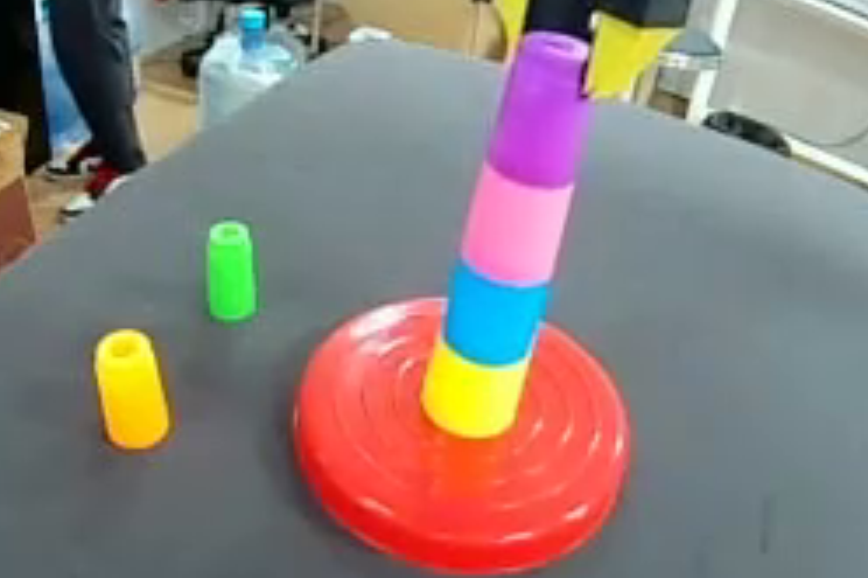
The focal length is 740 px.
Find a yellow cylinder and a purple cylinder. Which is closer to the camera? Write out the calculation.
Yellow cylinder: pixel (127, 373), depth ≈ 33.0 cm
Purple cylinder: pixel (540, 138), depth ≈ 27.0 cm
Depths: 27.0 < 33.0
Answer: purple cylinder
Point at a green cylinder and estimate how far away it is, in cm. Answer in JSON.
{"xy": [229, 243], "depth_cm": 41.7}
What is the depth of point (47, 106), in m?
1.89
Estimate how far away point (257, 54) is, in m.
1.82
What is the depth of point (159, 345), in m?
0.42
